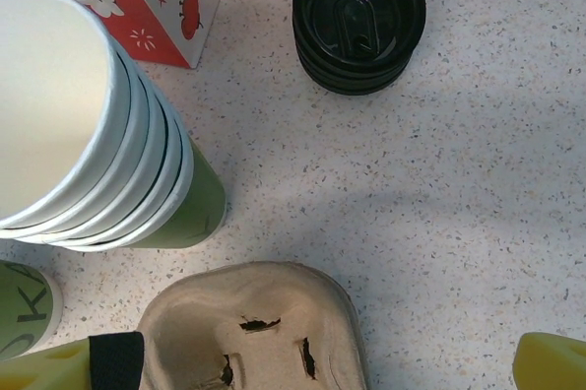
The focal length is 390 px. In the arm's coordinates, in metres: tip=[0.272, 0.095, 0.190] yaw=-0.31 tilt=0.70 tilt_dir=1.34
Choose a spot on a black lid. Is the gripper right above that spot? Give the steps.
Black lid: at (358, 19)
Spot straight below the gripper: (333, 331)
Offset right in the image ≈ 0.019 m
Offset up in the image ≈ 0.200 m
Image right, in the arm's axes = (cos(yaw), sin(yaw)) = (cos(-0.31), sin(-0.31)) = (0.952, -0.305)
Image up, in the arm's axes = (-sin(yaw), cos(yaw)) = (0.305, 0.952)
Move = offset right × image right + offset up × image up = 0.019 × (0.952, -0.305) + 0.200 × (0.305, 0.952) = (0.079, 0.185) m
New position = tip + move = (0.272, 0.095) + (0.079, 0.185) = (0.351, 0.280) m
Distance to move = √(0.079² + 0.185²) = 0.201 m
Lined up (within 0.02 m)? 0.201 ≥ 0.02, so no
